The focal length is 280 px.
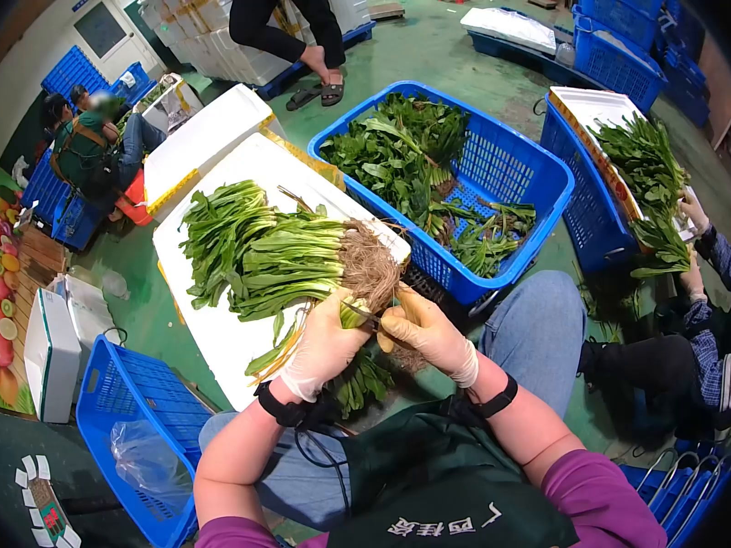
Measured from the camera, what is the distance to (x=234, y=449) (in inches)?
10.10

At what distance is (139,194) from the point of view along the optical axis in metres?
1.052

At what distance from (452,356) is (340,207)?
1.264ft

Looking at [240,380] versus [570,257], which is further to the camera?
[570,257]

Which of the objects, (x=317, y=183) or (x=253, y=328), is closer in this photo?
(x=253, y=328)

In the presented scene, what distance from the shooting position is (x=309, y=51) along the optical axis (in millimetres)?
1059

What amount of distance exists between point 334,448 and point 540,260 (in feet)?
2.628

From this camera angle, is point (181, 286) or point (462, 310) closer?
point (181, 286)

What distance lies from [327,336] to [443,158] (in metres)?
0.696

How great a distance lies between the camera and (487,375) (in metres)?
0.298

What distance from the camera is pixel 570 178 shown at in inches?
20.55

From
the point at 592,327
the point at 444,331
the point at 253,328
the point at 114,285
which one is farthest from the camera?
the point at 114,285

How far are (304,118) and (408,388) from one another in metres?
1.309

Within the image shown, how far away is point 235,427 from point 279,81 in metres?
1.737

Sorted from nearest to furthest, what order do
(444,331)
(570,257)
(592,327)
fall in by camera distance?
1. (444,331)
2. (592,327)
3. (570,257)

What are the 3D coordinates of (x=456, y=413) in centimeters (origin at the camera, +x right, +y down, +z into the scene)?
(12.8, 19.3, 34.0)

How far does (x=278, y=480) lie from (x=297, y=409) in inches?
6.78

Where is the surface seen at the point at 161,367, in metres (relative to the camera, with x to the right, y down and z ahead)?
(-0.686, 0.324, 0.727)

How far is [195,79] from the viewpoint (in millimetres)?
2142

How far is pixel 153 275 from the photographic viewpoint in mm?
1080

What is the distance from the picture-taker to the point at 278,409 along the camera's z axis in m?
0.281

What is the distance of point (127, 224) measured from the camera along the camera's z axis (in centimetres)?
128.1

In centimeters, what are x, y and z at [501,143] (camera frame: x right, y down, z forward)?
(38.3, -35.9, 65.1)
